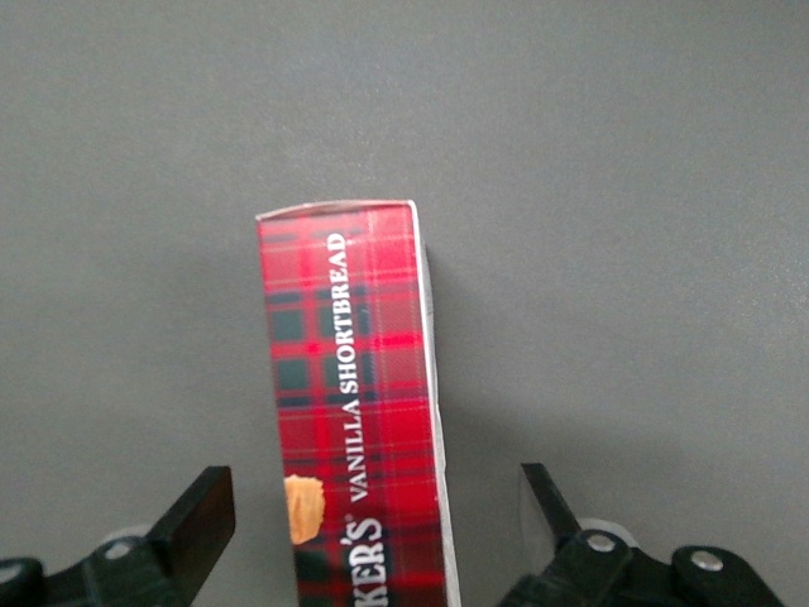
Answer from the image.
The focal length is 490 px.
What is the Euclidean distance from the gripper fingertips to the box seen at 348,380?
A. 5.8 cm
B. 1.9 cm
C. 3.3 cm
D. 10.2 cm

A. 5.8 cm

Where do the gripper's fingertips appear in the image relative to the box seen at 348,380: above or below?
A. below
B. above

A. below

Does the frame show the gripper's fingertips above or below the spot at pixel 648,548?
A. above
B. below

A. above

